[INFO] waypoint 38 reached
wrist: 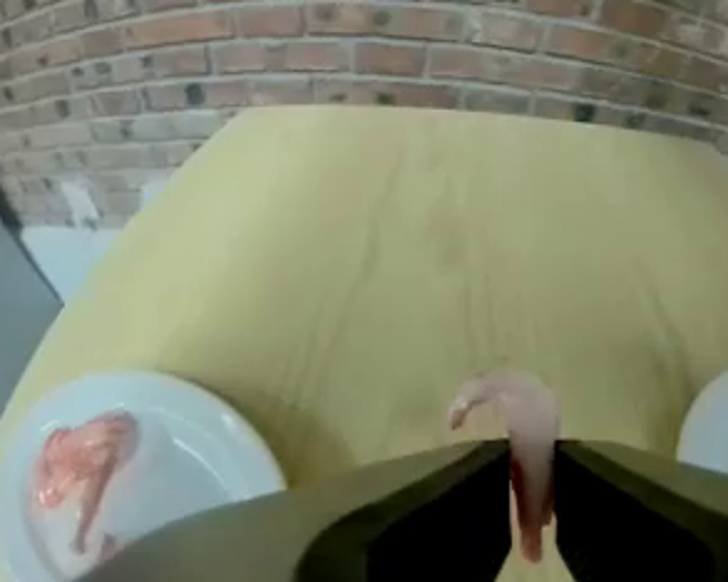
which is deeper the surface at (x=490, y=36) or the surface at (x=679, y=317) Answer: The surface at (x=490, y=36)
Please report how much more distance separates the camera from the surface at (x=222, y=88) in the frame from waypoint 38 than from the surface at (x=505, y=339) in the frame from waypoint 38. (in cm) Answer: Roughly 44.9 centimeters
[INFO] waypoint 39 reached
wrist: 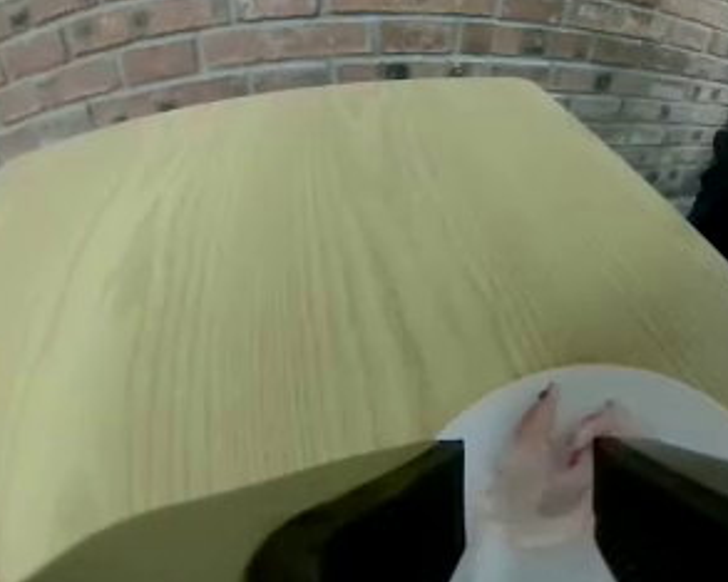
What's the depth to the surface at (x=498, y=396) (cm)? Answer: Roughly 12.9 centimeters
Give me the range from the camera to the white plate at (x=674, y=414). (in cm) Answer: Roughly 10.8 centimeters
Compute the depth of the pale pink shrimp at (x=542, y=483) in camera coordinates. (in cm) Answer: Roughly 10.9 centimeters
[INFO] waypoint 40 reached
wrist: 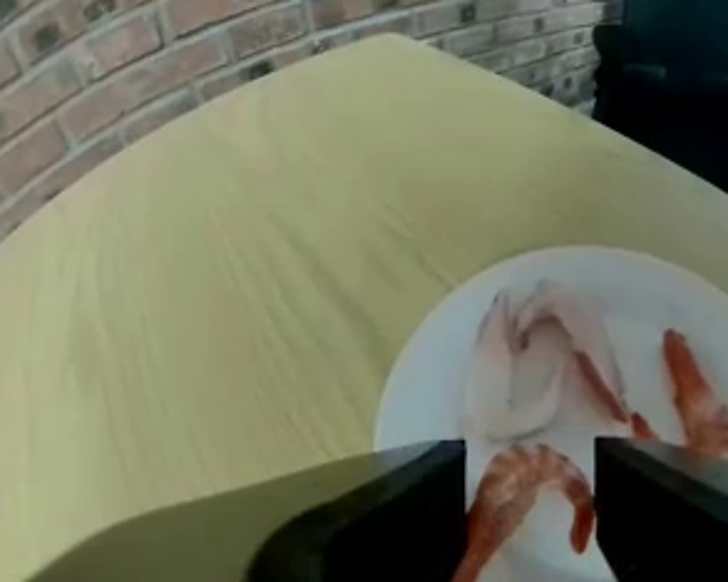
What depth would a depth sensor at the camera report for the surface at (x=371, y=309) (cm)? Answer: Roughly 17.1 centimeters
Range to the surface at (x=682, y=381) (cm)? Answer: Roughly 10.1 centimeters
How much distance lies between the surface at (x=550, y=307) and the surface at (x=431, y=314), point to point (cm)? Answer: Roughly 4.7 centimeters
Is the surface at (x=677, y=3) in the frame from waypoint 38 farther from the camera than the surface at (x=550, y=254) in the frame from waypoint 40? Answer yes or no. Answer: Yes
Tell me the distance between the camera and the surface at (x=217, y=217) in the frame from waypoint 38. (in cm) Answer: Roughly 30.9 centimeters
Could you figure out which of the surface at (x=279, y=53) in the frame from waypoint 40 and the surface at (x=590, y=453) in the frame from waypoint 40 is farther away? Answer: The surface at (x=279, y=53) in the frame from waypoint 40
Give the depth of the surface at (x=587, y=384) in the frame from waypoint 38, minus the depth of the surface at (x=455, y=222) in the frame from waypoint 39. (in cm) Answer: -4.4 centimeters
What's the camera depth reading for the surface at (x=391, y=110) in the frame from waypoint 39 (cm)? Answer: Roughly 31.6 centimeters
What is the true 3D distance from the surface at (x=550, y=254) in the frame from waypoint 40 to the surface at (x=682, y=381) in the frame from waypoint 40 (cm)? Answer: Roughly 7.5 centimeters
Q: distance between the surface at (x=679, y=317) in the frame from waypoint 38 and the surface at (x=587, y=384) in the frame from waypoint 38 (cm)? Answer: Roughly 8.7 centimeters
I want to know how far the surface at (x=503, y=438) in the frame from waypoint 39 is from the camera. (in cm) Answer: Roughly 12.1 centimeters
